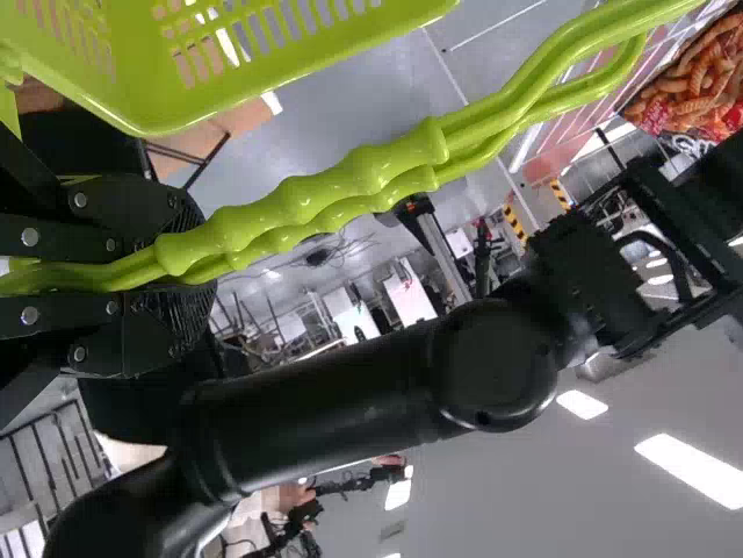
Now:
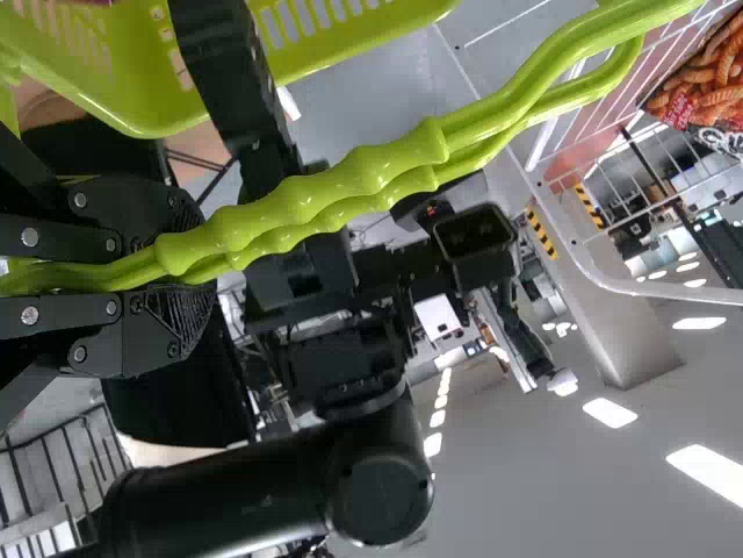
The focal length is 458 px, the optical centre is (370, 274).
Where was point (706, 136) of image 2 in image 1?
[679, 143]
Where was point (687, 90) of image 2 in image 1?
[663, 98]
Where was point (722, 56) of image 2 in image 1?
[695, 68]
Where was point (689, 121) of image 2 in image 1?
[663, 128]
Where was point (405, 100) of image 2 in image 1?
[387, 95]
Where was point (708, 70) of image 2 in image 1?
[683, 81]
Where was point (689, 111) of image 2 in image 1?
[664, 118]
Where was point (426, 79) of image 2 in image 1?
[407, 75]
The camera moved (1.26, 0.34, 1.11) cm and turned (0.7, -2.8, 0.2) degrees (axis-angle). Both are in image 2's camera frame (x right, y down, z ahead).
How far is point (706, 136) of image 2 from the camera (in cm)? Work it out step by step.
In image 1: (679, 143)
Lens distortion: small
Corrected for the turn = (679, 143) rotated by (-0.7, 2.8, -0.2) degrees = (711, 143)
Disparity in y = 143 - 136 = 7 px, too small to triangulate
Depth ~ 42.4 cm
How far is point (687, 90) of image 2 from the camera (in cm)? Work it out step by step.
In image 1: (663, 98)
Lens distortion: small
Corrected for the turn = (663, 98) rotated by (-0.7, 2.8, -0.2) degrees = (693, 98)
Disparity in y = 98 - 90 = 8 px, too small to triangulate
Depth ~ 41.0 cm
